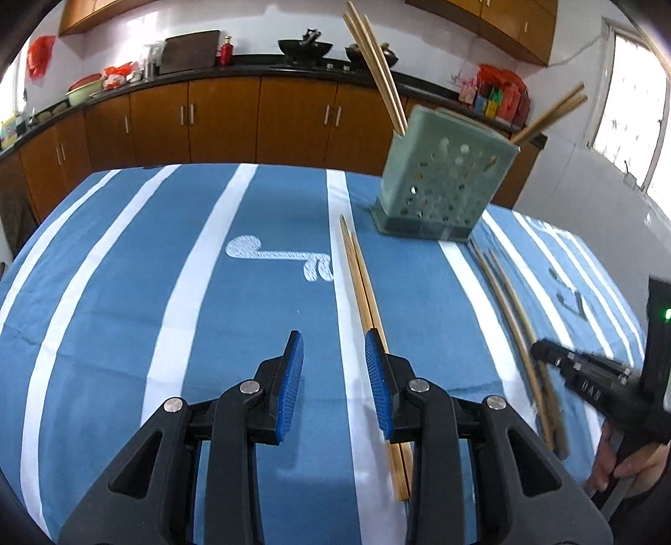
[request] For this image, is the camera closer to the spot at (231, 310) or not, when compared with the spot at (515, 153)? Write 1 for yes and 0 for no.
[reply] 1
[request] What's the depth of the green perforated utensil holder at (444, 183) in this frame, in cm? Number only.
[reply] 24.0
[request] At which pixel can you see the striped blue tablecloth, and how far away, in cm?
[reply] (125, 272), 18.0 cm
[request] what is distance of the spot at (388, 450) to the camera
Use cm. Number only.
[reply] 12.7
